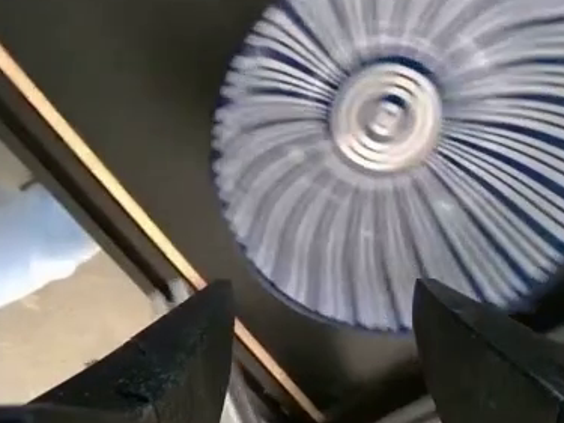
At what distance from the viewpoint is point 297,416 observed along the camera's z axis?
252 millimetres

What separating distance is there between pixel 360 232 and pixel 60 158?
4.81 inches

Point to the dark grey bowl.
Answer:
(421,133)

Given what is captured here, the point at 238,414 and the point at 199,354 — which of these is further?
the point at 238,414

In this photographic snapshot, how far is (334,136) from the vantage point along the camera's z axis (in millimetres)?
185

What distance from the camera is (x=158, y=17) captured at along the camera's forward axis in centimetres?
17.4

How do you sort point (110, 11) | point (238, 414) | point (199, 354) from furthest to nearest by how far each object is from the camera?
point (238, 414) > point (110, 11) > point (199, 354)

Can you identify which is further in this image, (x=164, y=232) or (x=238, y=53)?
(x=164, y=232)

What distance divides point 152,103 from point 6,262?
1.588 ft

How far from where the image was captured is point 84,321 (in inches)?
44.42

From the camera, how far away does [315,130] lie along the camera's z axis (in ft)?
0.60

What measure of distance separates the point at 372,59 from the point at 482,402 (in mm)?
129

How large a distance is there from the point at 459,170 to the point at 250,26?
9.3 cm

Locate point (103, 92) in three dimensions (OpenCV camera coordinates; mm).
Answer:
(-67, -44, 185)

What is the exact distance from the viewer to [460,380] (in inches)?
3.23

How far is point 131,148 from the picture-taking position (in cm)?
19.3

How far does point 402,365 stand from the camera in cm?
23.6

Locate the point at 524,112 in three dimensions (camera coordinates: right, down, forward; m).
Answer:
(0.088, -0.036, 0.175)
